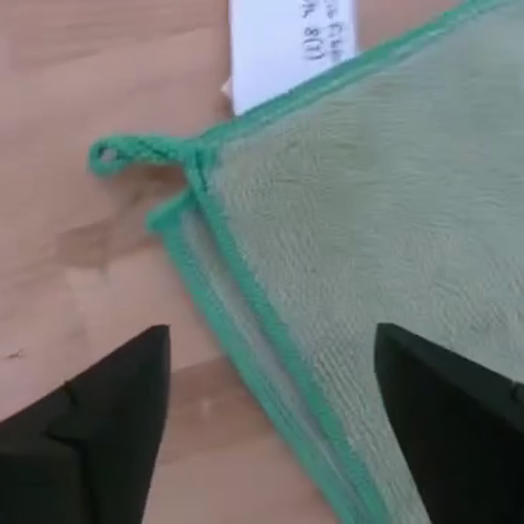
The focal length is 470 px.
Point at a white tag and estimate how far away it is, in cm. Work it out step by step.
Pixel: (294, 38)
Opposite edges: (232, 57), (355, 55)
Size in the image = sqrt((355 - 232)**2 + (57 - 55)**2) = 123 px
Actual size ~ 3.5 cm
Depth = focal length * actual size / size in the image = 470 * 3.5 / 123 = 13.4 cm
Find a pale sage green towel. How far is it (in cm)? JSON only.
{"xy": [447, 197], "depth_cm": 13.7}
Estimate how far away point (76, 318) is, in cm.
13.2
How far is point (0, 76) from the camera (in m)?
0.13
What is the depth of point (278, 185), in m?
0.14
